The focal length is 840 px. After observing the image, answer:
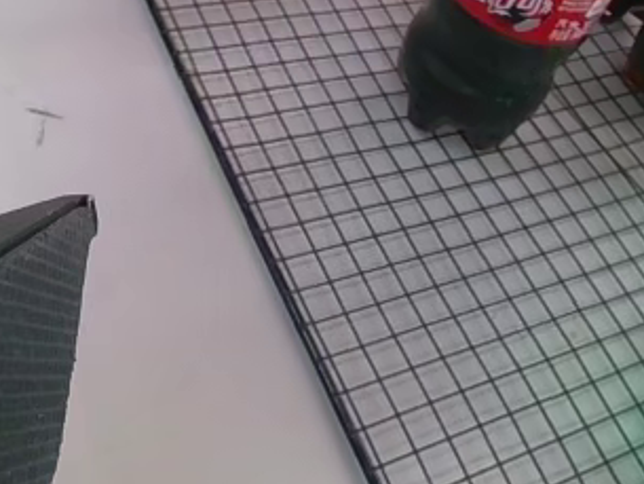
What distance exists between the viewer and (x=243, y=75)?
0.33m

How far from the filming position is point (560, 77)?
37.8 centimetres

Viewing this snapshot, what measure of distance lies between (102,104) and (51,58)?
0.094 ft

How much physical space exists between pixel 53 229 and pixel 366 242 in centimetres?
21.9

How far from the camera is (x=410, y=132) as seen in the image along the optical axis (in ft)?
1.10

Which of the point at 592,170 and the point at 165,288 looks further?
the point at 592,170

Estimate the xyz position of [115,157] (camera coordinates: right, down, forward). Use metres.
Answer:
(-0.073, -0.030, 0.292)

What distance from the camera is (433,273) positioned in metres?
0.30

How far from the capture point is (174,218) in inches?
11.26

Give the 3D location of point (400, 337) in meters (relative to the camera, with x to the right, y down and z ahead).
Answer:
(0.026, 0.031, 0.284)

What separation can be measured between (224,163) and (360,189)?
5.2 centimetres

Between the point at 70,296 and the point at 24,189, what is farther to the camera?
the point at 24,189

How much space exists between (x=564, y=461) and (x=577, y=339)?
0.153 feet

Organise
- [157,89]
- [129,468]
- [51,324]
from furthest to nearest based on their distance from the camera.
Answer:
[157,89]
[129,468]
[51,324]

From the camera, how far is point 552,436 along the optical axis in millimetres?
279

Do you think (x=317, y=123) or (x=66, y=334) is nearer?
(x=66, y=334)

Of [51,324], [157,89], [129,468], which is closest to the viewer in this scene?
[51,324]

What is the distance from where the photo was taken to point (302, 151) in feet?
1.04

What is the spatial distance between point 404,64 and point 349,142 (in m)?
0.04

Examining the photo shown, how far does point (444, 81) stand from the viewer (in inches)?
12.09

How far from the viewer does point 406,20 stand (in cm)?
37.2

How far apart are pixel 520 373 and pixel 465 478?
0.04 m

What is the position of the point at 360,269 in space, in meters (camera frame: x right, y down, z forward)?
(0.014, 0.009, 0.294)
